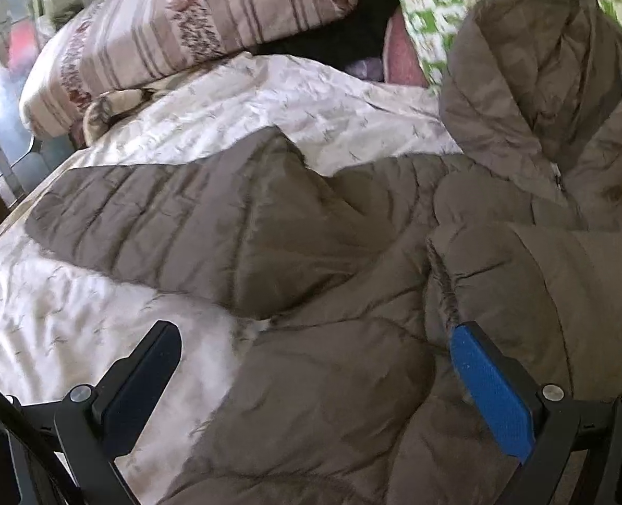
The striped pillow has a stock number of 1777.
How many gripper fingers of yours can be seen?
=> Two
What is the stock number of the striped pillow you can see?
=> 1777
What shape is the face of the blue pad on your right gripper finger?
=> Roughly rectangular
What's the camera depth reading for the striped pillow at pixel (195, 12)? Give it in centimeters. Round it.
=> 38
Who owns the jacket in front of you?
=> I can't tell from the photo
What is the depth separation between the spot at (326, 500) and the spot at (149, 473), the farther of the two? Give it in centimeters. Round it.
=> 3
